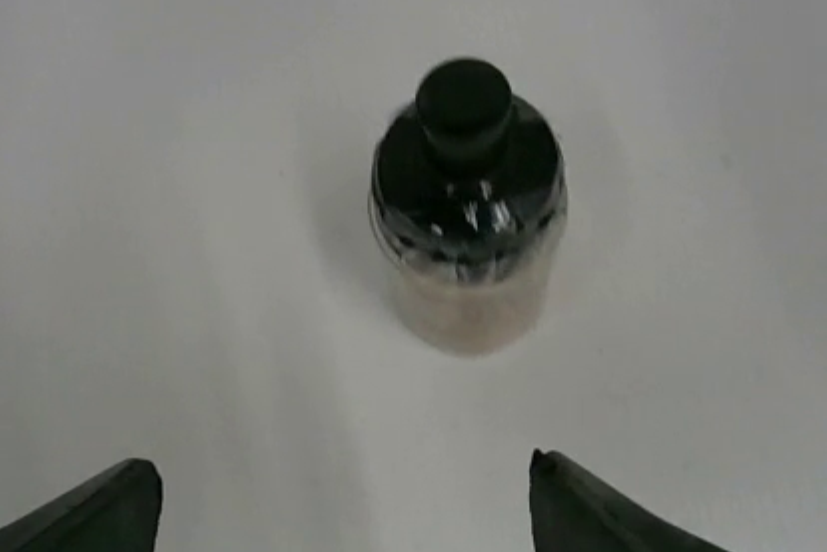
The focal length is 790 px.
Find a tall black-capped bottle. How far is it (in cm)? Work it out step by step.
Location: (468, 171)
Opposite edges: (372, 206), (566, 206)
Apparent size = 566 - 372 = 194 px
Physical size ~ 5.8 cm
Depth = focal length * physical size / apparent size = 790 * 5.8 / 194 = 23.6 cm
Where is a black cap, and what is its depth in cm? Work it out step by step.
Location: (462, 97)
Opposite edges: (464, 59), (464, 169)
Apparent size = 169 - 59 = 110 px
Physical size ~ 2.8 cm
Depth = focal length * physical size / apparent size = 790 * 2.8 / 110 = 20.1 cm
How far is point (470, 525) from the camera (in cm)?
31.3
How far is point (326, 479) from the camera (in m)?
0.324
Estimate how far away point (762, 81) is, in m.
0.345
